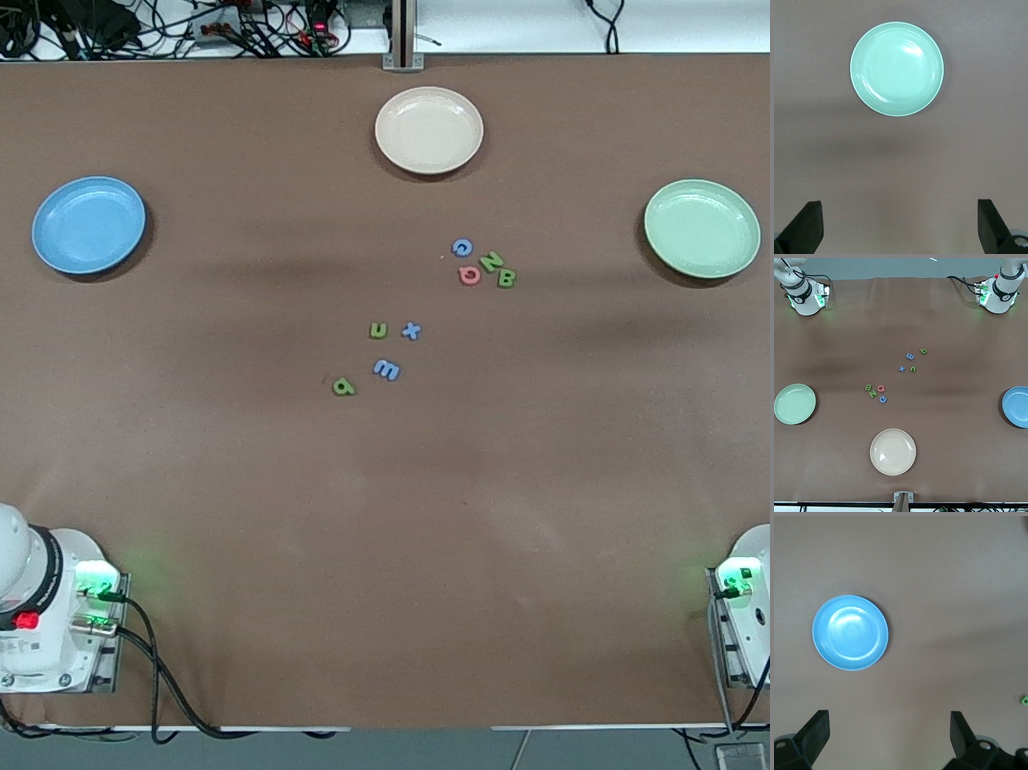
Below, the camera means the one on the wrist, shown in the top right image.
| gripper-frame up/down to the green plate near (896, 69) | 97 millimeters up |
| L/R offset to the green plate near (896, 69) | 32 millimeters to the left |
